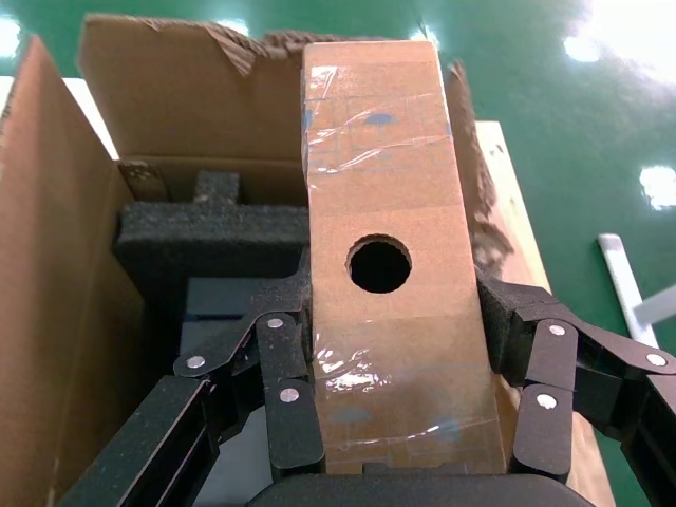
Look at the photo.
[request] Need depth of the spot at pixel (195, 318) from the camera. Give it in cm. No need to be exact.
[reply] 50 centimeters
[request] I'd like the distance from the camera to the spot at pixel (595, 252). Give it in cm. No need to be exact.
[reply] 140 centimeters
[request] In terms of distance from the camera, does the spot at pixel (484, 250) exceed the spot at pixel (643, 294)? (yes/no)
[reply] no
